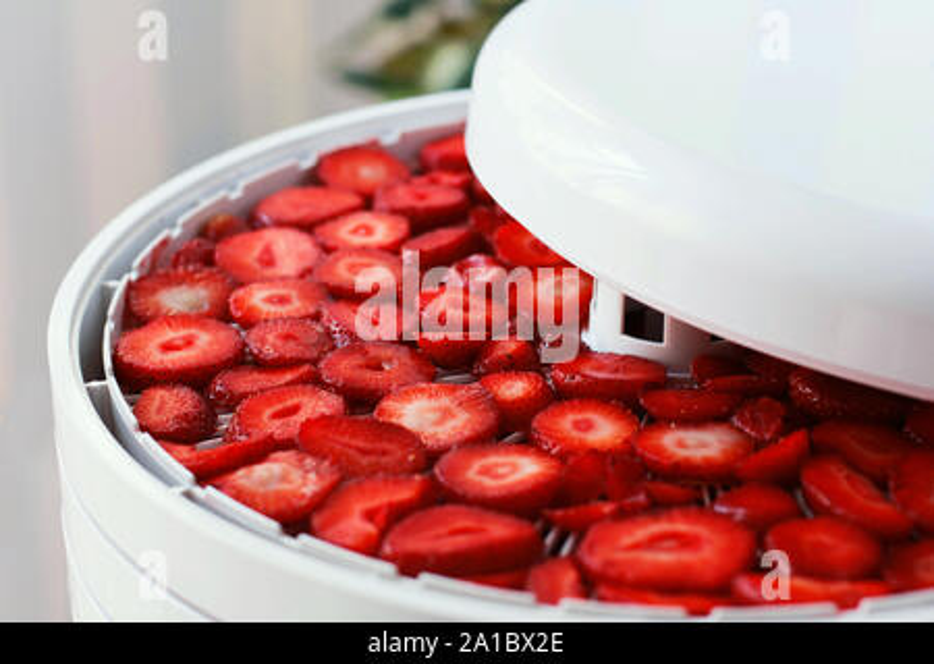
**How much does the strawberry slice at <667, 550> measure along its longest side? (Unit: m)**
0.037

